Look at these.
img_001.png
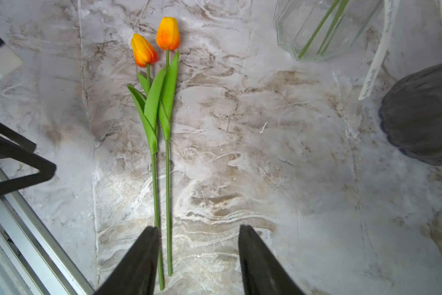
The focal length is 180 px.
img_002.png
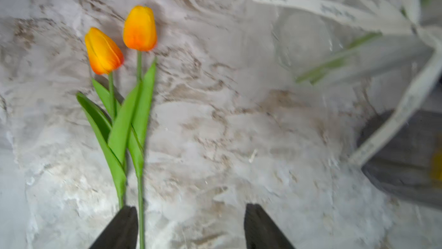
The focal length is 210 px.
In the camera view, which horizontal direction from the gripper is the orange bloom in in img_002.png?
left
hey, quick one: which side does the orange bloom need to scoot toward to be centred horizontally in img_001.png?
right
